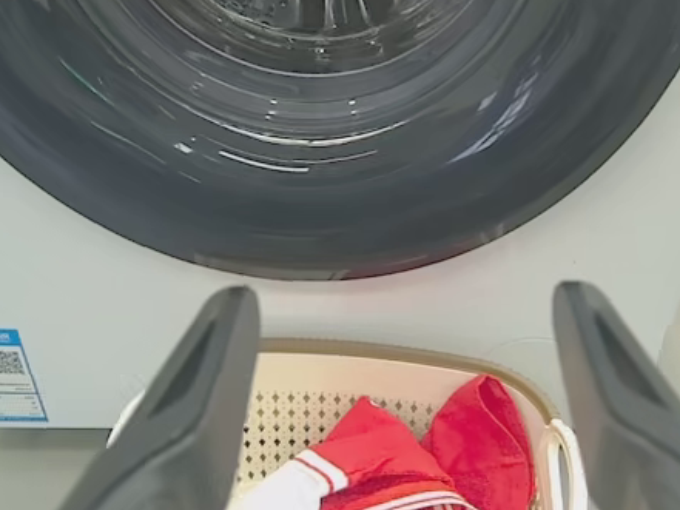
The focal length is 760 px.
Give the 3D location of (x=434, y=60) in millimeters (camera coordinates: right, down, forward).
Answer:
(61, -123, 467)

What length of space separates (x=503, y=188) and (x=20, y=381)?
39.8 centimetres

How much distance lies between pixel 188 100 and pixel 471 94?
0.18 meters

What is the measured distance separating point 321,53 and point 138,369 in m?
0.27

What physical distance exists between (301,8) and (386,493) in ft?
1.05

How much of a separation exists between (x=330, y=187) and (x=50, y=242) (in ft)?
0.68

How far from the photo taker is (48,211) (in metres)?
0.53

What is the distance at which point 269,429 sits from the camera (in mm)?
571

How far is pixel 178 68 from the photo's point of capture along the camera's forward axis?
19.06 inches

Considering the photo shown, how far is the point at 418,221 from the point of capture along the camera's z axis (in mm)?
478

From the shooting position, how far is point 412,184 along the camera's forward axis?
473 millimetres

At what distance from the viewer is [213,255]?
1.654 feet

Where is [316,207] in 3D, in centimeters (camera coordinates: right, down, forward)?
(-1.3, -3.1, 48.7)

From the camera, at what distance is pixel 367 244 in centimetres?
49.1

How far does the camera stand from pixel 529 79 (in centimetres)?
43.7

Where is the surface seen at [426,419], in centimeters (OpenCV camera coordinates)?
(6.5, 12.0, 55.4)

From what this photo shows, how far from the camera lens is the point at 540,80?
43.5 centimetres

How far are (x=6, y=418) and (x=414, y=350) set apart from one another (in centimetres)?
33.1
